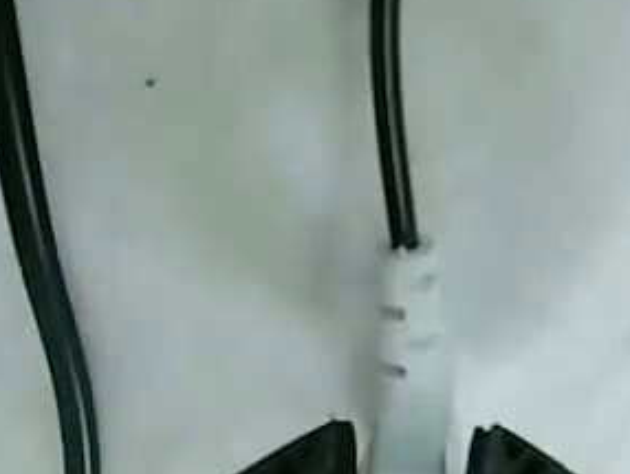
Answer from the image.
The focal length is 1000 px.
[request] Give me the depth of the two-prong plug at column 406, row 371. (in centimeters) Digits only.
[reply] 12.9
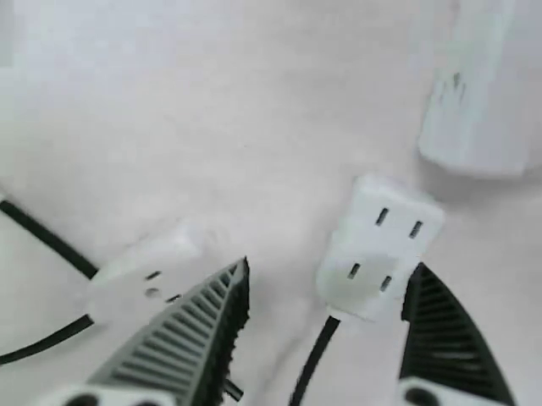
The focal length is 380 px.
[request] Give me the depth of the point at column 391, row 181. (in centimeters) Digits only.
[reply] 12.6
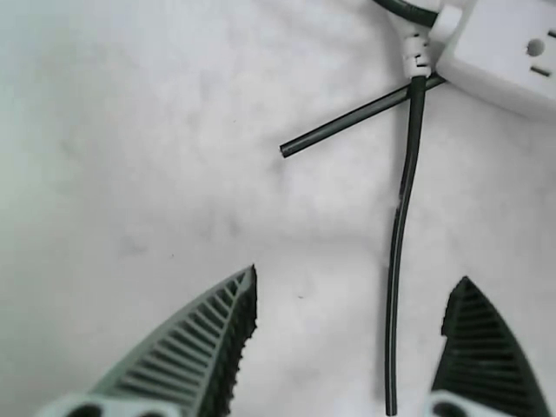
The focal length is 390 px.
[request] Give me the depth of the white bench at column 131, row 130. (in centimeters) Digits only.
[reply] 14.9
